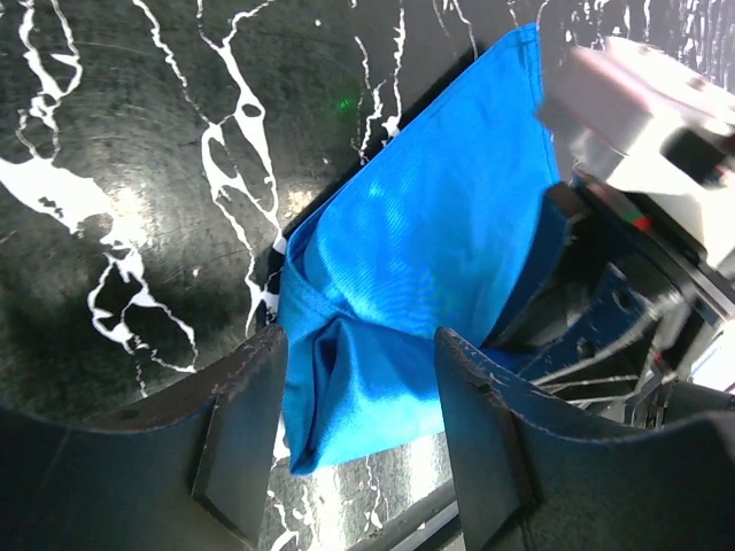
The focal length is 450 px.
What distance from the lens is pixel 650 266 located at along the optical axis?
0.499ft

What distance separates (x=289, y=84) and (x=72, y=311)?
0.335ft

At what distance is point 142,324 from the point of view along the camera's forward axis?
0.139 m

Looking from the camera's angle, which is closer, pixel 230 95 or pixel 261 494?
pixel 261 494

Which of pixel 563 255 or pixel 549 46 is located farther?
pixel 549 46

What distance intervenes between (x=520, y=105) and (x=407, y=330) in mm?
141

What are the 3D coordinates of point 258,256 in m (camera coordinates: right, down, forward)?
(-0.040, -0.008, 0.161)

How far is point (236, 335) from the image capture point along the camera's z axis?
0.524ft

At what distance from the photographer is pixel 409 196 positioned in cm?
20.3

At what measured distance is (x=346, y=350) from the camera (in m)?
0.171

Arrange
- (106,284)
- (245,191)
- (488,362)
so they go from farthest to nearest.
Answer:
(245,191)
(106,284)
(488,362)

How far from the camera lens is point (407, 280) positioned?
0.686 ft

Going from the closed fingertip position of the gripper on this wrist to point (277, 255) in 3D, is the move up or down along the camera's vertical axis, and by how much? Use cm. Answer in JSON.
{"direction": "up", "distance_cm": 2.8}

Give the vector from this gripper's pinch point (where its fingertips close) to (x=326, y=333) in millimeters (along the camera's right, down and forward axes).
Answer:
(-15, 2, 27)

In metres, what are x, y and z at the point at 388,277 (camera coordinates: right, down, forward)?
(0.009, -0.001, 0.201)

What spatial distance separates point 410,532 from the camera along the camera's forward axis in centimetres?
25.7

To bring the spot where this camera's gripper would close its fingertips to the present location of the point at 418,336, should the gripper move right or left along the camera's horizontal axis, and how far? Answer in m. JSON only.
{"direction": "right", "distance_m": 0.026}

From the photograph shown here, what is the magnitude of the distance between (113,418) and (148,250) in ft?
0.258

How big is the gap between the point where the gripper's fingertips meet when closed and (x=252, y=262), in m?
0.049

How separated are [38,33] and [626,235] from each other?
0.188 m

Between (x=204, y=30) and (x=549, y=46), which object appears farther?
(x=549, y=46)

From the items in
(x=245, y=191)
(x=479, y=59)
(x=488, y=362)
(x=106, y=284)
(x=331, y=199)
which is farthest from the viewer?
(x=479, y=59)

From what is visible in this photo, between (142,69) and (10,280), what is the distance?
0.224 ft

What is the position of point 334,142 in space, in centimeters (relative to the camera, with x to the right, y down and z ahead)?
(-1.3, -5.4, 17.5)

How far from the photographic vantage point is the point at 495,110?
0.766ft

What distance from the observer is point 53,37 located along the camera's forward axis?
11.4cm
